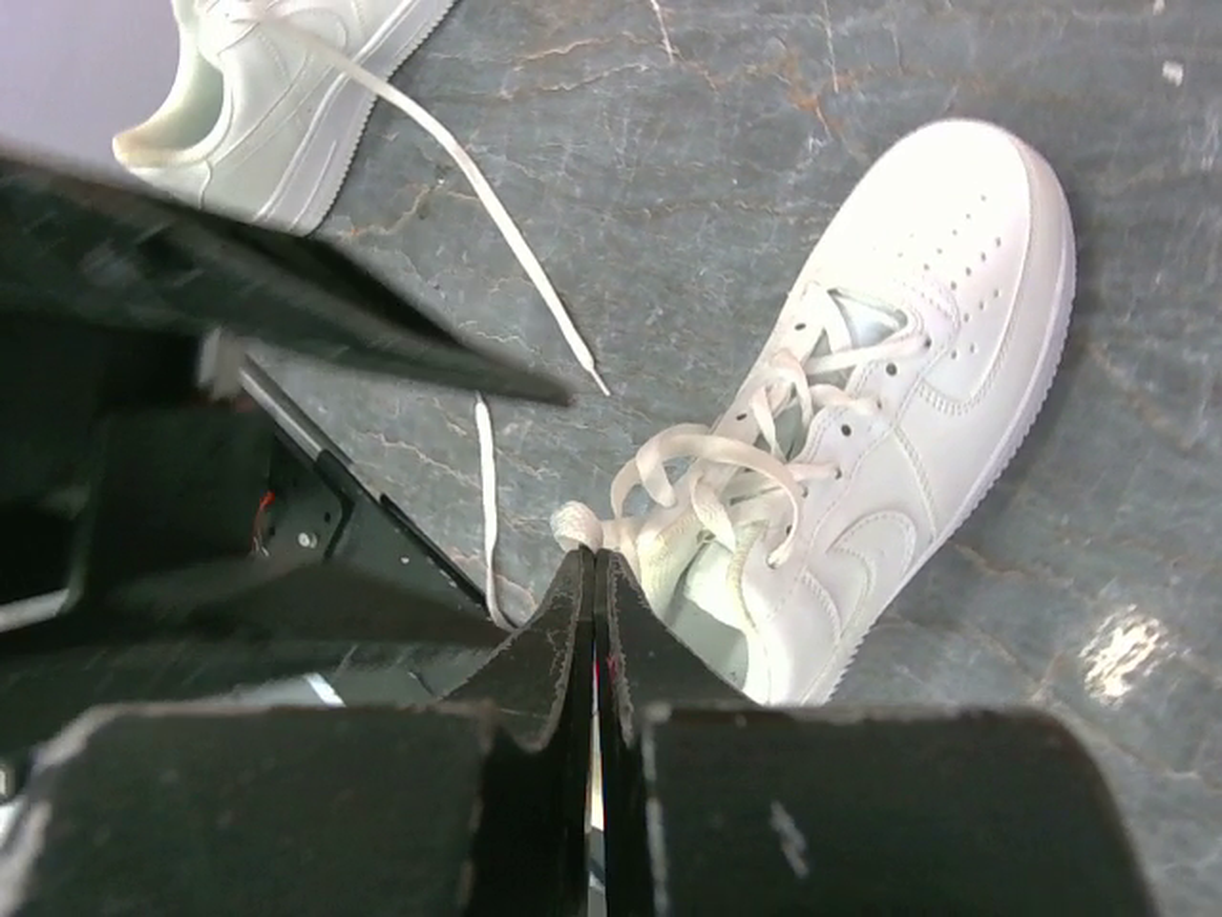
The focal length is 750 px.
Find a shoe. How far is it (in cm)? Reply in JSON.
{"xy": [892, 392], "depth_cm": 24.6}
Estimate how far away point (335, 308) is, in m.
0.140
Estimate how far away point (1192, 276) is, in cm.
26.2
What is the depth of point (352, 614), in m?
0.169
